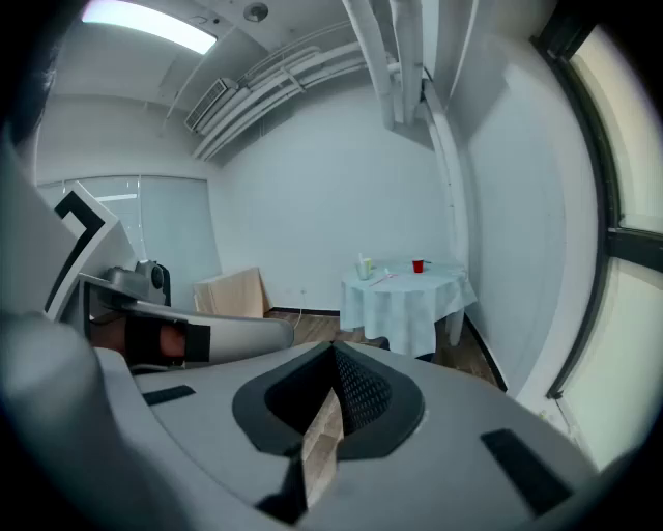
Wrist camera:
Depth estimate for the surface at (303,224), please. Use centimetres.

around 179.9 cm

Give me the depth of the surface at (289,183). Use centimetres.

around 175.2 cm

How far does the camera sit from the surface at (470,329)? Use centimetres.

around 105.1 cm

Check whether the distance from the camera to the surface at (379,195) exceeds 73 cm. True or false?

true

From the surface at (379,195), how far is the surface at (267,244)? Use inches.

around 61.0 in

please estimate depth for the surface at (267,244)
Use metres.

around 2.063 m

